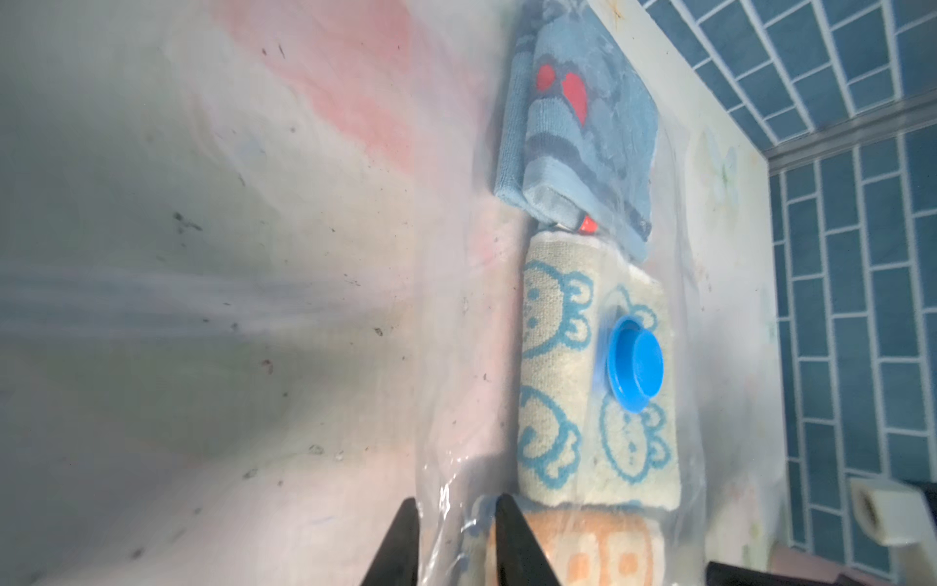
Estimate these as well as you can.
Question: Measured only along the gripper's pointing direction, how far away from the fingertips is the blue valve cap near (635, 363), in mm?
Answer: 86 millimeters from the fingertips.

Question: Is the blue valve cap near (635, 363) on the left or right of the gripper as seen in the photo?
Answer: Right!

